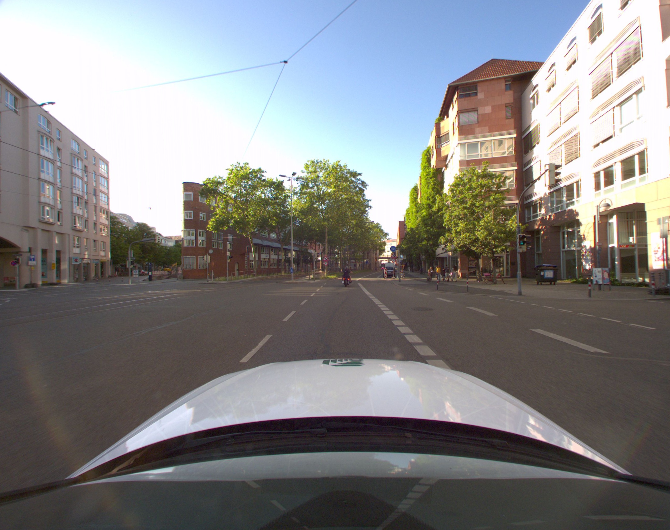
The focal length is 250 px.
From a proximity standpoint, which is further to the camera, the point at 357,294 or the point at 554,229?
the point at 554,229

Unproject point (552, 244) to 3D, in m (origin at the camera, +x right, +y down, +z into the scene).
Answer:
(19.29, -1.66, 22.75)

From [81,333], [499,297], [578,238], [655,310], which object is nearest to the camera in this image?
[81,333]

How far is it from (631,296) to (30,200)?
50112mm

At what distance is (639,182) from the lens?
580 inches

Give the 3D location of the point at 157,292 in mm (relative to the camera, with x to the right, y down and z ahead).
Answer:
(-12299, 1930, 16873)

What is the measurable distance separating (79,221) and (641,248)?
2363 inches

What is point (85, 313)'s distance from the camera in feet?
28.6

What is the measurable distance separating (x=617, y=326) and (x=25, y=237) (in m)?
45.8

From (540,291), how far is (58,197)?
1995 inches

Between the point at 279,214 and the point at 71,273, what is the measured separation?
94.5 ft

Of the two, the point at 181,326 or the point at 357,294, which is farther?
the point at 357,294

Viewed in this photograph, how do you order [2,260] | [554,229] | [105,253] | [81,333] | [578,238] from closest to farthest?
[81,333], [578,238], [554,229], [2,260], [105,253]

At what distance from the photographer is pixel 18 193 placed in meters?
26.6

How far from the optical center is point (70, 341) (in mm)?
5234

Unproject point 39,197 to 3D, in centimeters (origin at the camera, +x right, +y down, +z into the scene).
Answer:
(-3433, -739, 2864)

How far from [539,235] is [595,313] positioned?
924 inches

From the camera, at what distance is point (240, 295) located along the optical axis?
44.6 ft

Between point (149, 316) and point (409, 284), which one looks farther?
point (409, 284)

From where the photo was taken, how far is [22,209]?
27043mm

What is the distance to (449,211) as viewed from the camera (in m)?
24.0

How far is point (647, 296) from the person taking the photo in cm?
1053

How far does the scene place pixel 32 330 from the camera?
20.4 feet
